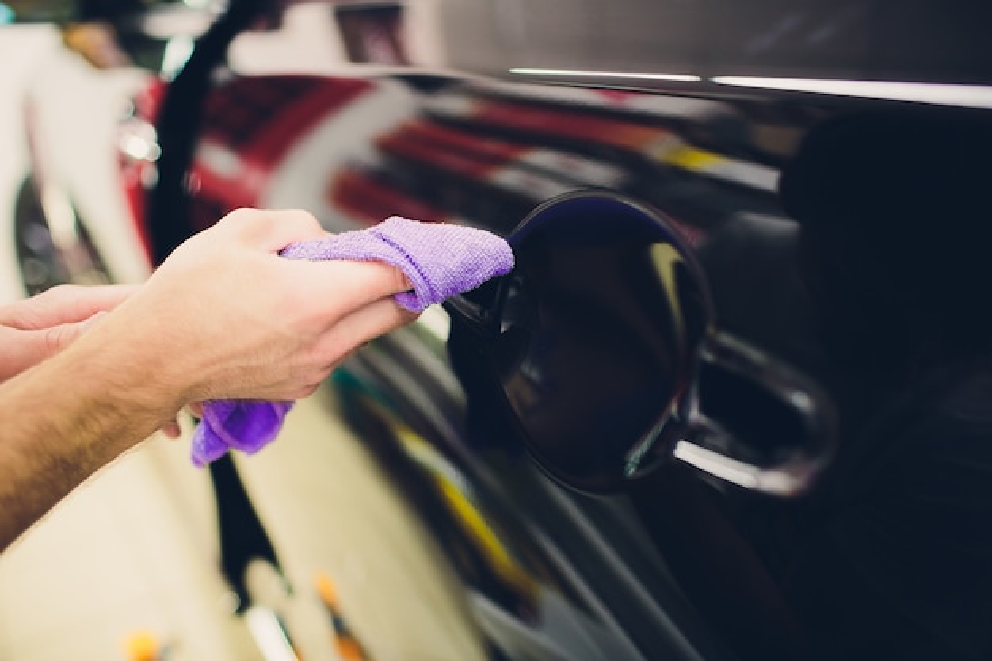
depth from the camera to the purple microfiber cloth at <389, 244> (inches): 22.1
